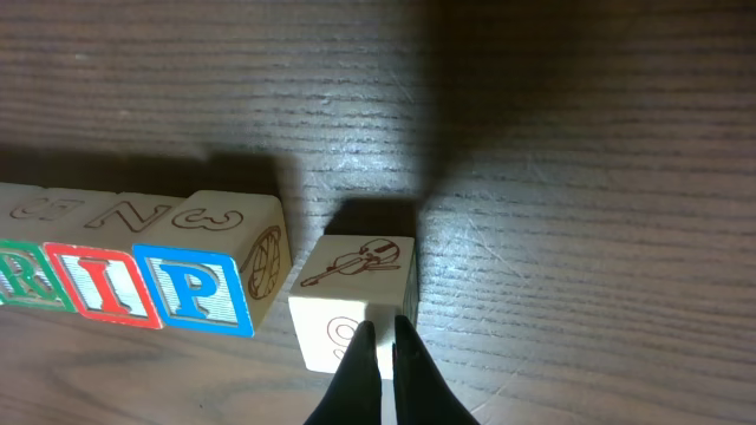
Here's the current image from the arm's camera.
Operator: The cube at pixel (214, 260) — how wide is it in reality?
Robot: 4.4 centimeters
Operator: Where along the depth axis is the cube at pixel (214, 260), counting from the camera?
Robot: 9.7 centimeters
